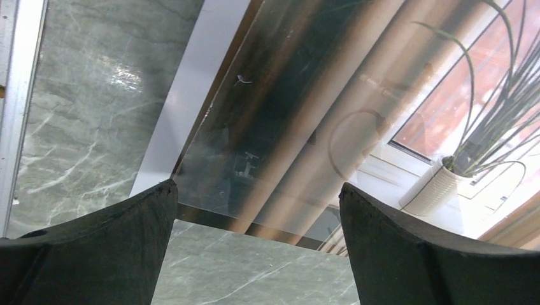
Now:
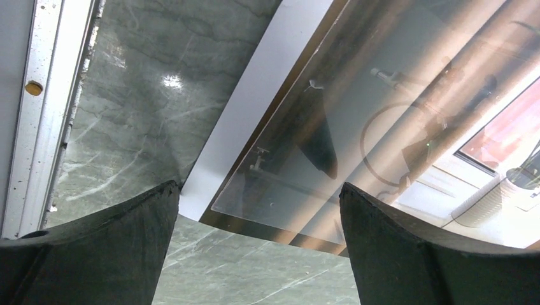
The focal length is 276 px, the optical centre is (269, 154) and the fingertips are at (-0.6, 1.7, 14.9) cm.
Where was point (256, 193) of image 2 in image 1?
[206, 182]
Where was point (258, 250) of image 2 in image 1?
[218, 242]
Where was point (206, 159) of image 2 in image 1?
[154, 151]
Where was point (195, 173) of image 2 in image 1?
[145, 164]
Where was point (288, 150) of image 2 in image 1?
[229, 141]
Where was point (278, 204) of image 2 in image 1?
[227, 193]
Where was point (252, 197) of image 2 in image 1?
[202, 187]
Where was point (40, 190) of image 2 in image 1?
[5, 186]
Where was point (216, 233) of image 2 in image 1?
[176, 224]
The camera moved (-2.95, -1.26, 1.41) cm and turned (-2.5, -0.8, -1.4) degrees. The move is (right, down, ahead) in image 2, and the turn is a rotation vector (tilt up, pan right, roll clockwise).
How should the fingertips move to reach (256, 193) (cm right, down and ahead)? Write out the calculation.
Match in image 1: (206, 182)
Lens distortion: small
With the camera's turn undone = (206, 182) rotated by (2.5, 0.8, 1.4) degrees = (210, 168)
Disparity in x = 210 − 256 = -46 px
Pixels from centre = 210 − 269 = -59 px
Depth = (focal length × move right − pixels from centre × move ahead) / disparity = (276 × (-2.95) − (-59) × 1.41) / (-46) = (-814.2 − (-83.19)) / (-46) = -731.01 / (-46) = 15.9 cm
Right of the camera = (x − centre x) × depth / focal length = (256 − 269) × 15.9 / 276 = -0.7 cm
Down from the camera = (y − centre y) × depth / focal length = (193 − 154) × 15.9 / 276 = 2.2 cm
From the fingertips = (right, down, depth) − fingertips = (-0.7, 2.2, 15.9) − (-0.6, 1.7, 14.9) = (-0.1, 0.5, 1.0) cm
Between the fingers? maybe
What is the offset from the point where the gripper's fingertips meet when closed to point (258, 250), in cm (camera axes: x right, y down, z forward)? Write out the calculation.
Match in image 1: (218, 242)
Lens distortion: small
With the camera's turn undone = (218, 242) rotated by (2.5, 0.8, 1.4) degrees = (221, 228)
Disparity in x = 221 − 258 = -37 px
Pixels from centre = 221 − 269 = -48 px
Depth = (focal length × move right − pixels from centre × move ahead) / disparity = (276 × (-2.95) − (-48) × 1.41) / (-37) = (-814.2 − (-67.68)) / (-37) = -746.52 / (-37) = 20.2 cm
Right of the camera = (x − centre x) × depth / focal length = (258 − 269) × 20.2 / 276 = -0.8 cm
Down from the camera = (y − centre y) × depth / focal length = (250 − 154) × 20.2 / 276 = 7.0 cm
From the fingertips = (right, down, depth) − fingertips = (-0.8, 7.0, 20.2) − (-0.6, 1.7, 14.9) = (-0.2, 5.3, 5.3) cm
Between the fingers? no
